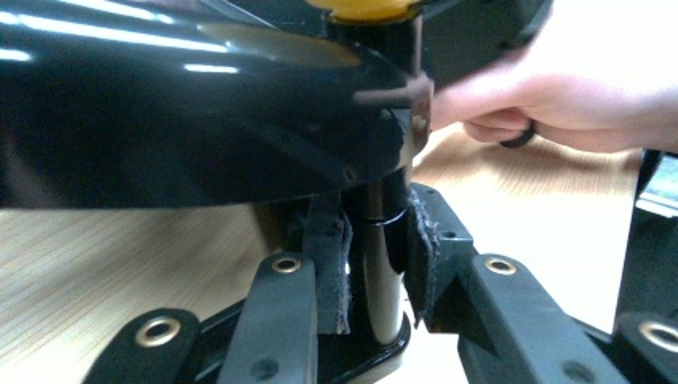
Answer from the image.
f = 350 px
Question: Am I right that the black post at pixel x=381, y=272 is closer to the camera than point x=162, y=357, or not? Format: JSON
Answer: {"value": false}

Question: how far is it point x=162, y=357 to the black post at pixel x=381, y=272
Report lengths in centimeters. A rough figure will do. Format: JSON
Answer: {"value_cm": 5}

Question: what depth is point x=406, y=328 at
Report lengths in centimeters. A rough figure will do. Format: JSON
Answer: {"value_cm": 13}

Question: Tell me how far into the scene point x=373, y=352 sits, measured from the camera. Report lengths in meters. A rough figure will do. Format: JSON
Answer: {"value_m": 0.11}

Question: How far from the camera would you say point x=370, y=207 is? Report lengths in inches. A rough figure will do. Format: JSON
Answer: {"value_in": 3}

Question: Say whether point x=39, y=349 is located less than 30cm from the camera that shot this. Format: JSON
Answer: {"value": true}

